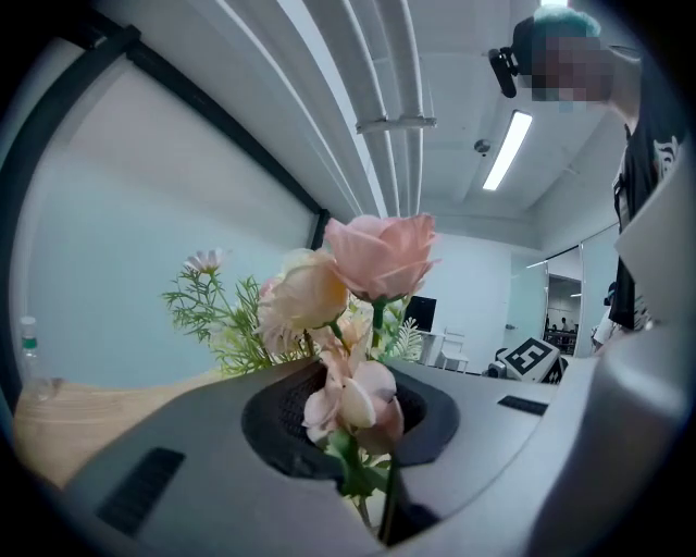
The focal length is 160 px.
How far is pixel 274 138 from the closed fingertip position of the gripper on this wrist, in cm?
103.8

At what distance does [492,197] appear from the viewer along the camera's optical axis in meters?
2.511

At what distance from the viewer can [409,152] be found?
857mm

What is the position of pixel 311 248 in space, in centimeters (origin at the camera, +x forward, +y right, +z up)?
(141.5, -31.6, 23.1)

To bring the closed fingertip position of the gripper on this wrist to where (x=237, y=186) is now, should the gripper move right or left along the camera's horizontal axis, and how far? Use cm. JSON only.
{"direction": "left", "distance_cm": 60.1}

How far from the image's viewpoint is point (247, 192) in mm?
792

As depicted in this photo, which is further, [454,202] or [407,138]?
[454,202]

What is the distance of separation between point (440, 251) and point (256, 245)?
3.039 m

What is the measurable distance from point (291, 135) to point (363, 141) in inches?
22.25

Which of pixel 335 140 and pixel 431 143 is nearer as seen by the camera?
pixel 335 140

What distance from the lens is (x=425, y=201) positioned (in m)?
3.143

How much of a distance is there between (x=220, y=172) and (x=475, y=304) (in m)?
3.606

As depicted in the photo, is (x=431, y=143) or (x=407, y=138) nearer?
(x=407, y=138)

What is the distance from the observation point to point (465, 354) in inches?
92.70

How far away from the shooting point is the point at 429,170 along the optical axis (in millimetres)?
2404

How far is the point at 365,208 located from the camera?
1.704 metres

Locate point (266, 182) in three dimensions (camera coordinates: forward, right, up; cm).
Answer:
(89.5, -50.7, 58.5)

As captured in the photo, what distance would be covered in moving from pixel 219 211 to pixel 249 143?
416mm

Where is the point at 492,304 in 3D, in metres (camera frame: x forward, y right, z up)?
(2.355, 2.588, -0.527)

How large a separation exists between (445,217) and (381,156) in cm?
270.3

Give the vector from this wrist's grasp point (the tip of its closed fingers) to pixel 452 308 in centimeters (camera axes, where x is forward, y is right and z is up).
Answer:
(248.4, 186.7, -54.7)

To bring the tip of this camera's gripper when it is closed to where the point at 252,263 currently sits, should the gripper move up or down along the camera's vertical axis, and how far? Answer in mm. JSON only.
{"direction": "up", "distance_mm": 120}

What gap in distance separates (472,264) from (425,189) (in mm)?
1737

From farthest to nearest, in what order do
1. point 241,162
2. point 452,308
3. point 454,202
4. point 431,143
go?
point 454,202 → point 452,308 → point 431,143 → point 241,162

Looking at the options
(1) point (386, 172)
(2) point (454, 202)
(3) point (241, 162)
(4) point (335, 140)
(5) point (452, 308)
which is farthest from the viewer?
(2) point (454, 202)

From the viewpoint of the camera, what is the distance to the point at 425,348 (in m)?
2.556

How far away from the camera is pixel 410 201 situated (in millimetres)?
1382
